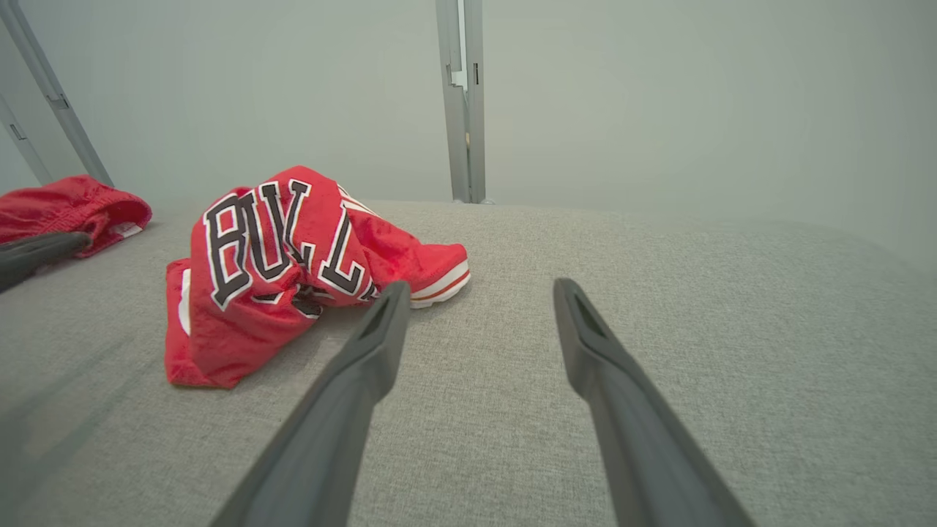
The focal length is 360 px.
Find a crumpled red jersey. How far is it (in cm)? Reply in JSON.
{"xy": [220, 337], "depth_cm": 20.8}
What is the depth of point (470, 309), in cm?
27.6
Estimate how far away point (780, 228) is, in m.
0.393
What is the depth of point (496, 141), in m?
0.723
